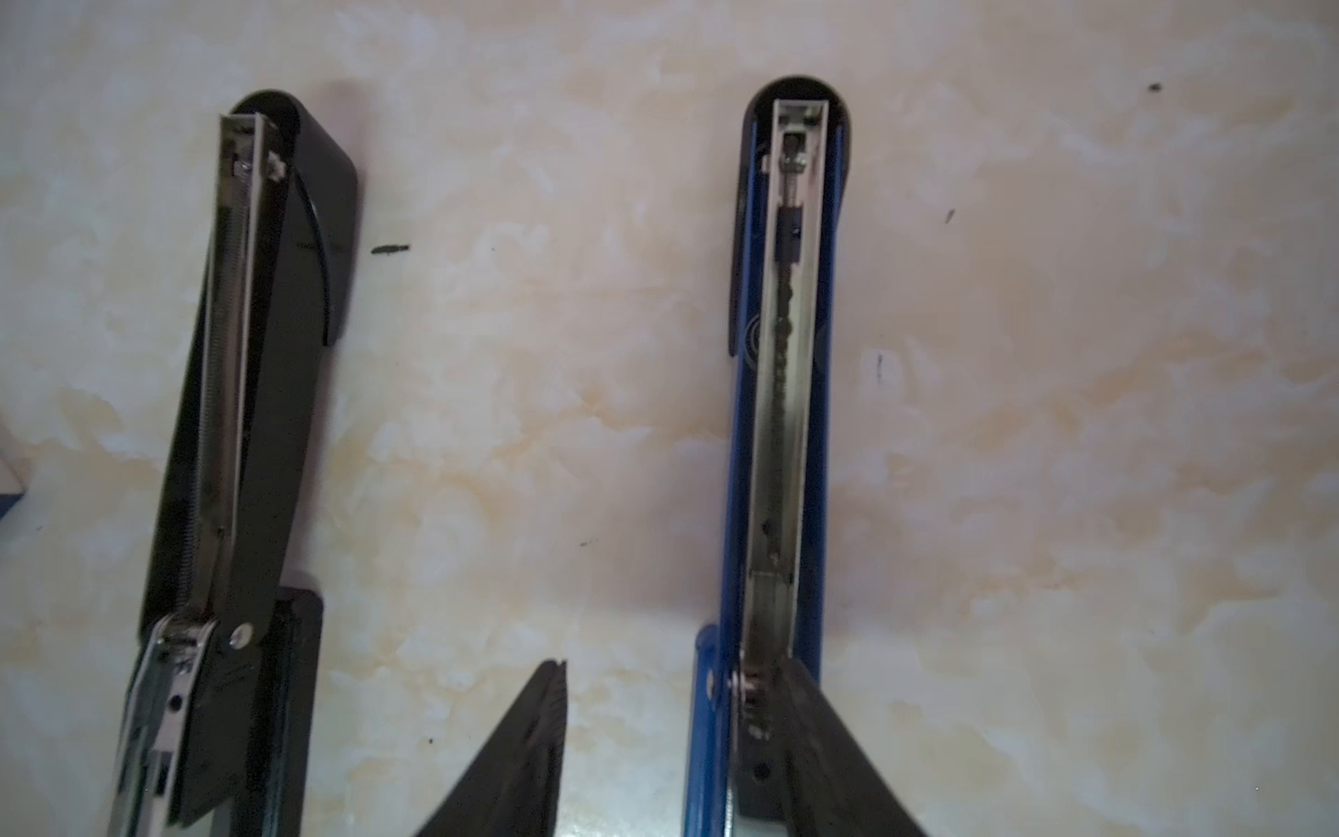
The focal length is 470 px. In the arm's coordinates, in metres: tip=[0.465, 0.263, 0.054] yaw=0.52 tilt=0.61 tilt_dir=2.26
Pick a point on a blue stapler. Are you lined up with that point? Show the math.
Blue stapler: at (787, 363)
Spot straight below the gripper: (677, 625)
Gap right in the image ~ 0.031 m
Gap up in the image ~ 0.065 m
Image right, in the arm's axes = (cos(yaw), sin(yaw)) = (cos(0.52), sin(0.52)) = (0.868, 0.497)
Image up, in the arm's axes = (-sin(yaw), cos(yaw)) = (-0.497, 0.868)
Move = gap right * image right + gap up * image up = 0.031 * (0.868, 0.497) + 0.065 * (-0.497, 0.868) = (-0.005, 0.072) m
Target = tip + move = (0.465, 0.263) + (-0.005, 0.072) = (0.460, 0.335) m
Distance to move = sqrt((-0.005)**2 + 0.072**2) = 0.072 m
Lined up (within 0.02 m)? 0.072 >= 0.02, so no
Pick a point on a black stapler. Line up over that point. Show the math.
Black stapler: at (246, 363)
Spot straight below the gripper: (677, 625)
Gap right in the image ~ -0.116 m
Gap up in the image ~ 0.070 m
Image right, in the arm's axes = (cos(yaw), sin(yaw)) = (cos(0.52), sin(0.52)) = (0.868, 0.497)
Image up, in the arm's axes = (-sin(yaw), cos(yaw)) = (-0.497, 0.868)
Move = gap right * image right + gap up * image up = -0.116 * (0.868, 0.497) + 0.070 * (-0.497, 0.868) = (-0.135, 0.003) m
Target = tip + move = (0.465, 0.263) + (-0.135, 0.003) = (0.330, 0.266) m
Distance to move = sqrt((-0.135)**2 + 0.003**2) = 0.135 m
Lined up before the move (within 0.02 m)? 0.135 >= 0.02, so no
